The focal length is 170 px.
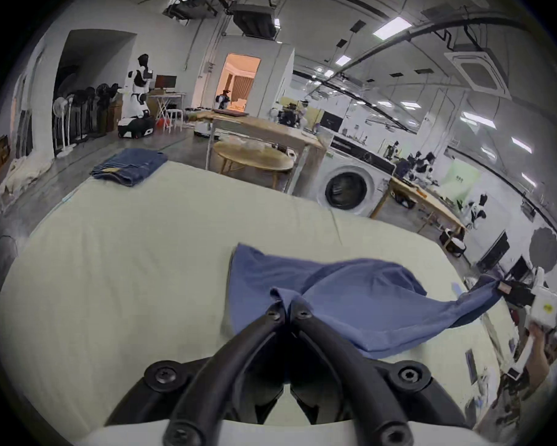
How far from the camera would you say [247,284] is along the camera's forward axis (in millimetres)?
345

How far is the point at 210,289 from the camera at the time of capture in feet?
1.02

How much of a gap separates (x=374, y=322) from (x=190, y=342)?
0.36 meters

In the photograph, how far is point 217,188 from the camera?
604 millimetres

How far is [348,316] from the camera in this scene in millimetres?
321

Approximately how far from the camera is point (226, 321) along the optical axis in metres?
0.27

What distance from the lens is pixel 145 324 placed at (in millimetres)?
206

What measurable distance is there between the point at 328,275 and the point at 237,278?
221 mm

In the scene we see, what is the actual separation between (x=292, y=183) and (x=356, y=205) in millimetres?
610

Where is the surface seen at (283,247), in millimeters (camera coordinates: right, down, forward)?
(13, 67, 476)

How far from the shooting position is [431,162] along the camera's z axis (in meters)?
2.99

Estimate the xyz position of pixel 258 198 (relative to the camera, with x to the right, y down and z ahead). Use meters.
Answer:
(-0.073, -0.090, 0.637)

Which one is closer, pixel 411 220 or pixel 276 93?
pixel 411 220

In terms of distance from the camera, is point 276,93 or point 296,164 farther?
point 276,93

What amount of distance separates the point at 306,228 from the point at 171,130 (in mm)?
3855

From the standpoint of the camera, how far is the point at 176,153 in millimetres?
2080

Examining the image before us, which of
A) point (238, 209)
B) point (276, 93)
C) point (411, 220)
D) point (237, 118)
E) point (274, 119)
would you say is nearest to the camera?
point (238, 209)

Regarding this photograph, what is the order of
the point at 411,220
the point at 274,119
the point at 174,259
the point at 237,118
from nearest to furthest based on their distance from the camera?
the point at 174,259 → the point at 237,118 → the point at 274,119 → the point at 411,220

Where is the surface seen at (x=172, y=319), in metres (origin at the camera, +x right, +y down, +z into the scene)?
(-0.185, 0.165, 0.236)

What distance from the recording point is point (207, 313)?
0.889 feet

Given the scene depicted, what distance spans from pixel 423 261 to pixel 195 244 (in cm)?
96.9

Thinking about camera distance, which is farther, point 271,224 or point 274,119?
point 274,119

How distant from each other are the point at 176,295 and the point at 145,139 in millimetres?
3278
